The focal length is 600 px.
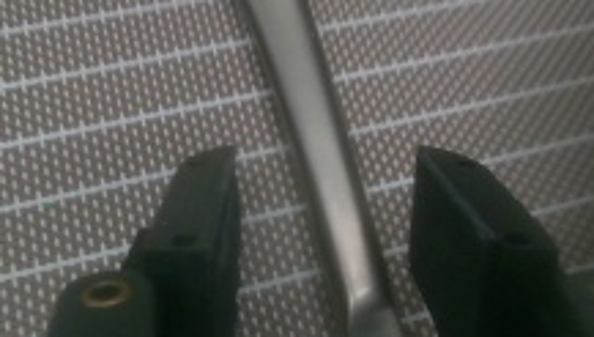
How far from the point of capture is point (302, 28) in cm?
12.5

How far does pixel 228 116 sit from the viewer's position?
0.389 feet

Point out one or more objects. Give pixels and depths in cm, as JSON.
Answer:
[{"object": "metal utensil handle", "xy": [318, 130], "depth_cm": 11.7}, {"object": "striped placemat", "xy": [42, 64], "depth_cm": 11.7}]

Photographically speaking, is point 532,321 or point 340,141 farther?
point 340,141

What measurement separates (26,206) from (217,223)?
51mm

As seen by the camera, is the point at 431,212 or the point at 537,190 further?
the point at 537,190

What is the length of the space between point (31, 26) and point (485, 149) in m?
0.097

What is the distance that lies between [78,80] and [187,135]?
0.98 inches

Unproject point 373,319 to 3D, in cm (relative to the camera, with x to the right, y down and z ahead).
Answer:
(1.3, 2.7, 10.6)

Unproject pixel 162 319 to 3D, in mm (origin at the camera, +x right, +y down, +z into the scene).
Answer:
(-16, 18, 71)

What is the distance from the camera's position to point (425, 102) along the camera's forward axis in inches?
4.94

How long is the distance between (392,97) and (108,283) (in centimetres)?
7.6

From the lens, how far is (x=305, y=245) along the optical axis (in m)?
0.111

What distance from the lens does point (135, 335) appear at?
6.1 cm

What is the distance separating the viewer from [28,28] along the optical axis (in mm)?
119

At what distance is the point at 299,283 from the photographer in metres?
0.109

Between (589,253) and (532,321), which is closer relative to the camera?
(532,321)

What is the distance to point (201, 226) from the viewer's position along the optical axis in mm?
74
